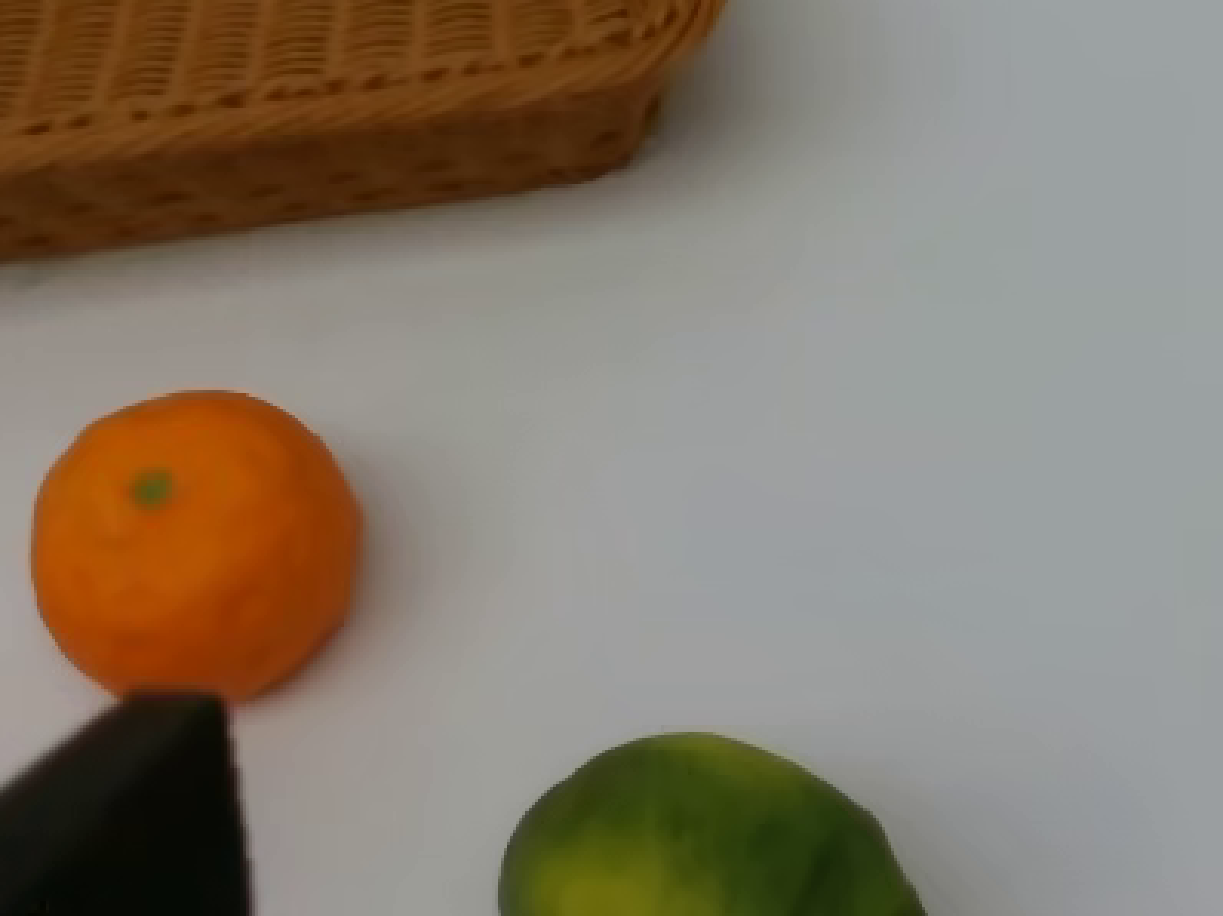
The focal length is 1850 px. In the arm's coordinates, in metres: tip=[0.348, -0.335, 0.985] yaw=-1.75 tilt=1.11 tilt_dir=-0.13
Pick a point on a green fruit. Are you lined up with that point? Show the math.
Green fruit: at (717, 883)
Spot straight below the gripper: below the image
Offset right in the image ≈ -0.048 m
Offset up in the image ≈ 0.082 m
Image right, in the arm's axes = (cos(yaw), sin(yaw)) = (cos(-1.75), sin(-1.75)) = (-0.178, -0.984)
Image up, in the arm's axes = (-sin(yaw), cos(yaw)) = (0.984, -0.178)
Move = offset right × image right + offset up × image up = -0.048 × (-0.178, -0.984) + 0.082 × (0.984, -0.178) = (0.089, 0.033) m
Target = tip + move = (0.348, -0.335) + (0.089, 0.033) = (0.437, -0.302) m
Distance to move = √(0.089² + 0.033²) = 0.095 m
Lined up (within 0.02 m)? 0.095 ≥ 0.02, so no
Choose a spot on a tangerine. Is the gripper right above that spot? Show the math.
Tangerine: at (195, 542)
Spot straight below the gripper: below the image
Offset right in the image ≈ -0.168 m
Offset up in the image ≈ 0.172 m
Image right, in the arm's axes = (cos(yaw), sin(yaw)) = (cos(-1.75), sin(-1.75)) = (-0.178, -0.984)
Image up, in the arm's axes = (-sin(yaw), cos(yaw)) = (0.984, -0.178)
Move = offset right × image right + offset up × image up = -0.168 × (-0.178, -0.984) + 0.172 × (0.984, -0.178) = (0.199, 0.135) m
Target = tip + move = (0.348, -0.335) + (0.199, 0.135) = (0.547, -0.200) m
Distance to move = √(0.199² + 0.135²) = 0.240 m
Lined up (within 0.02 m)? 0.240 ≥ 0.02, so no
